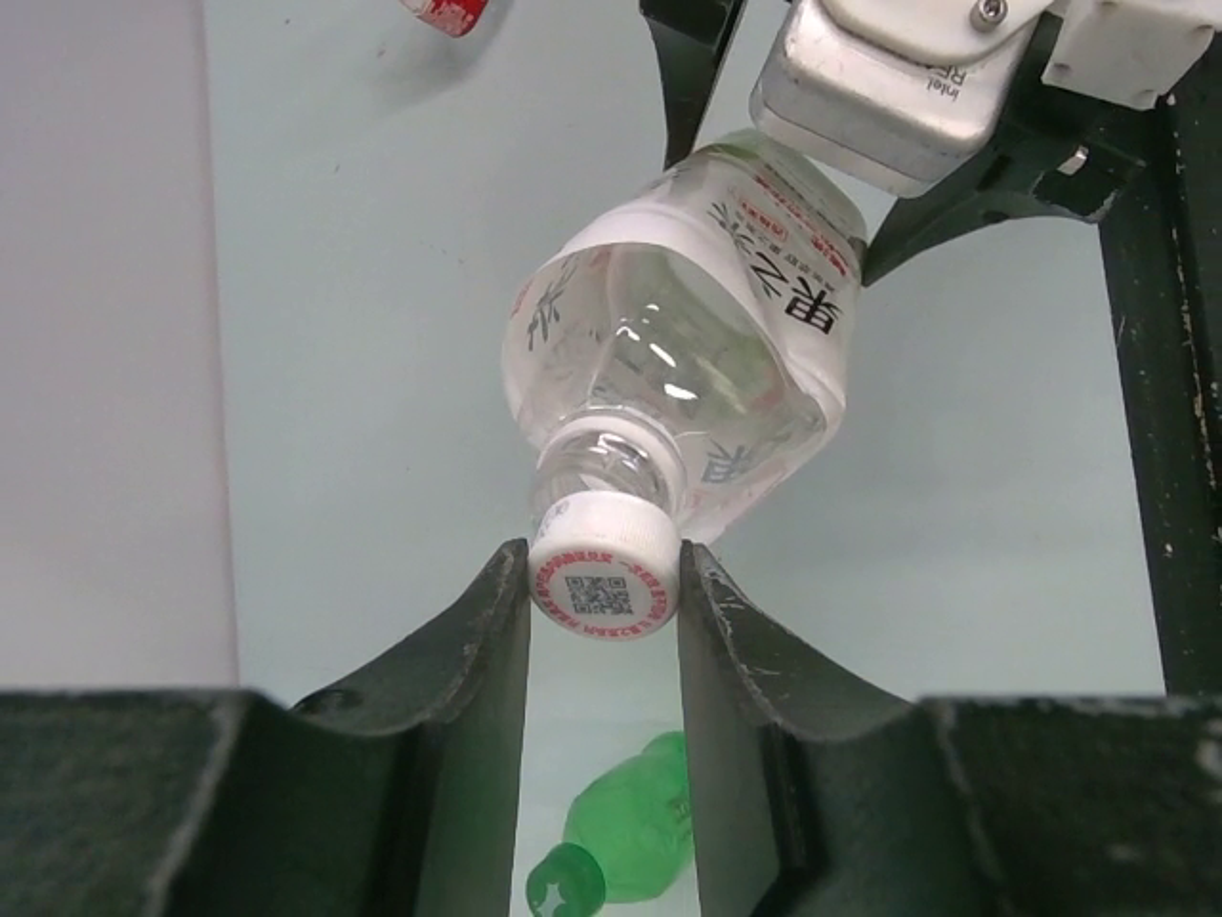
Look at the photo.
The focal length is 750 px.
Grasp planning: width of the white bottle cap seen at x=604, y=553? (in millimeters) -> About 27 mm.
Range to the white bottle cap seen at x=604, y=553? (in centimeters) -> The camera is 13.4 cm from the white bottle cap seen at x=604, y=553.
